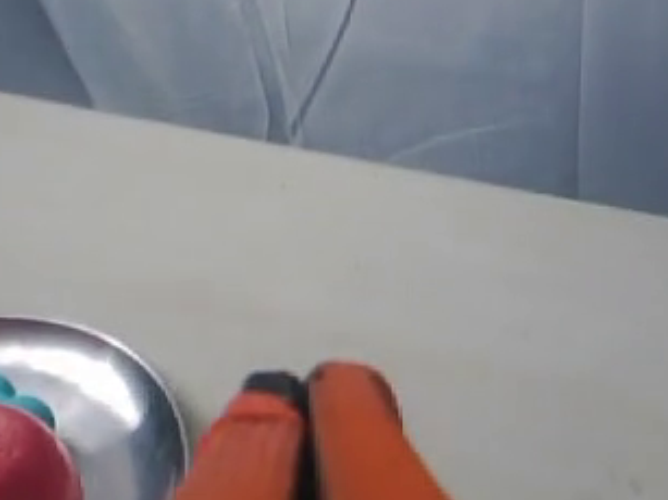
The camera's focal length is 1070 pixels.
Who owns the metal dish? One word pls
Unknown
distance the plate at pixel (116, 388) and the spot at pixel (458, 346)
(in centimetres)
17.4 centimeters
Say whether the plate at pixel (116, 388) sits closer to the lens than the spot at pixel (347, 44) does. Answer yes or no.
yes
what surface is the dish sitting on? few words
A pale, off-white tabletop
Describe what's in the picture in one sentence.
An orange gripper is over a pale tabletop, with a shiny metal dish holding a red object and something teal at the left edge, and blue-grey fabric behind.
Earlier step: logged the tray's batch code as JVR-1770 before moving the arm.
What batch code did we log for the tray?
The logged batch code was JVR-1770.
